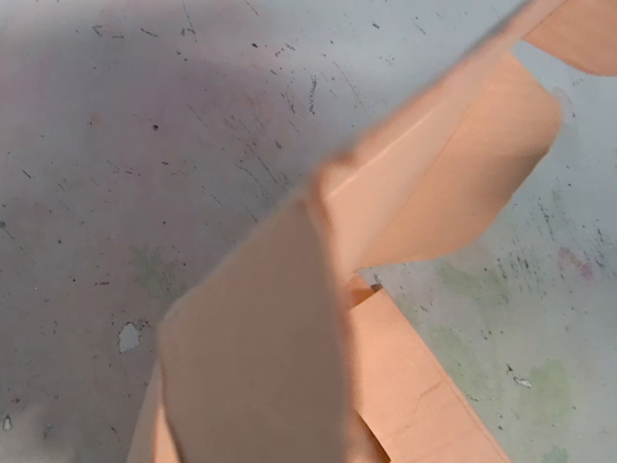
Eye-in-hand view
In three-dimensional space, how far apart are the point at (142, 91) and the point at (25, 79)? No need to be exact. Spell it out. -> Six centimetres.
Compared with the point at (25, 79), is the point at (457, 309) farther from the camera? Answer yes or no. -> Yes.
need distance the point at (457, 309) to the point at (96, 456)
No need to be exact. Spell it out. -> Twenty-two centimetres.
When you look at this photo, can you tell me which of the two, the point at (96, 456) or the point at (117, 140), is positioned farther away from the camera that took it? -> The point at (117, 140).
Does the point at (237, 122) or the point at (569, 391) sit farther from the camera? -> The point at (569, 391).
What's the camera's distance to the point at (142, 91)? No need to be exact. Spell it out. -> Twenty-six centimetres.
